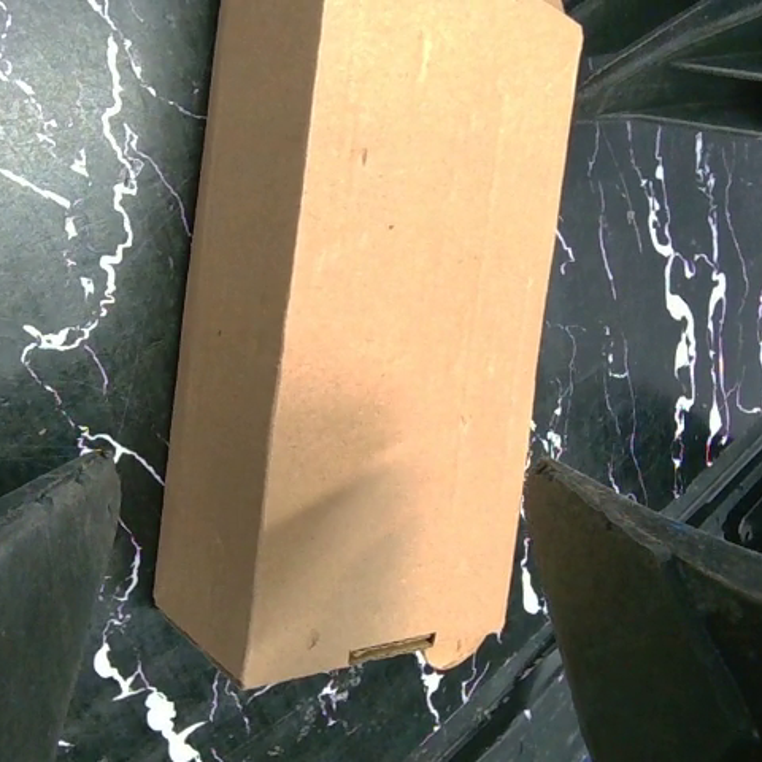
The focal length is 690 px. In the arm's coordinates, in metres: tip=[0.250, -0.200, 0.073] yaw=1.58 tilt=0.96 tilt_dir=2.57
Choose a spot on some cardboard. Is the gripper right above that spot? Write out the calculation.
Cardboard: pixel (391, 107)
Where the gripper would land: (298, 462)
Offset right in the image: about 0.024 m
Offset up in the image: about 0.081 m
Image right, in the arm's axes = (cos(yaw), sin(yaw)) = (cos(1.58), sin(1.58)) = (-0.009, 1.000)
Image up, in the arm's axes = (-sin(yaw), cos(yaw)) = (-1.000, -0.009)
Move = offset right * image right + offset up * image up = 0.024 * (-0.009, 1.000) + 0.081 * (-1.000, -0.009) = (-0.081, 0.023) m
New position = tip + move = (0.250, -0.200) + (-0.081, 0.023) = (0.169, -0.177) m
Length of the move = sqrt((-0.081)^2 + 0.023^2) = 0.084 m
Lined up (within 0.02 m)? 0.084 >= 0.02, so no
